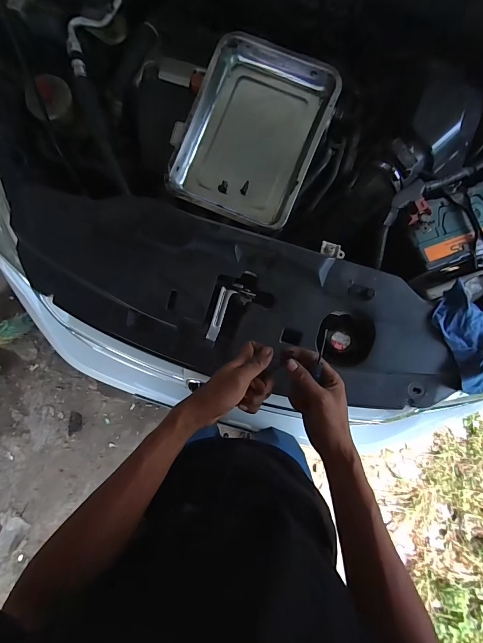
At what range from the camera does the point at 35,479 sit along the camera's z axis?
1.523 meters

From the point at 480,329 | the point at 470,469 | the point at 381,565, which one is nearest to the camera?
the point at 381,565

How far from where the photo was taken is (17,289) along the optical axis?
851 millimetres

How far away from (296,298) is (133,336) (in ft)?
1.060

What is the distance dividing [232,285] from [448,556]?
170.3cm

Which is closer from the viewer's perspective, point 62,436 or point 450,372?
point 450,372

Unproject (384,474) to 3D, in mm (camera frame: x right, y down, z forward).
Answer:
(654, 699, 1506)

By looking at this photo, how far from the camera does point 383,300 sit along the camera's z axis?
59.2 centimetres

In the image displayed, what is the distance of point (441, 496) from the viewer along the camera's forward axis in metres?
1.490

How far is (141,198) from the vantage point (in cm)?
61.5

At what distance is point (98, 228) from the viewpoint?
0.612 meters

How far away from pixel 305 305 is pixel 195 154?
1.312 feet

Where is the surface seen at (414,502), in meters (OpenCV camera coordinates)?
(0.781, 0.820, 1.487)

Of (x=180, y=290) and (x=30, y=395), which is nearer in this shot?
(x=180, y=290)

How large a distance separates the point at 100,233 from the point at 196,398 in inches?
15.10

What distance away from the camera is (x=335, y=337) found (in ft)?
2.078

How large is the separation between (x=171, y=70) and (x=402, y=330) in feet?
2.386

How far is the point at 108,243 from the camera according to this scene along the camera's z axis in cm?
61.5

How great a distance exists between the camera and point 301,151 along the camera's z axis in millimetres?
684

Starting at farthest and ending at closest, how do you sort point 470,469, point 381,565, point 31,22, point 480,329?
point 470,469, point 31,22, point 480,329, point 381,565

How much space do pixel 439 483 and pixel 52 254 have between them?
1.744 meters

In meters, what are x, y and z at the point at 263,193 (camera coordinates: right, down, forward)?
(0.048, -0.275, 0.710)

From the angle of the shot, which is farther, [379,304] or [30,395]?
[30,395]
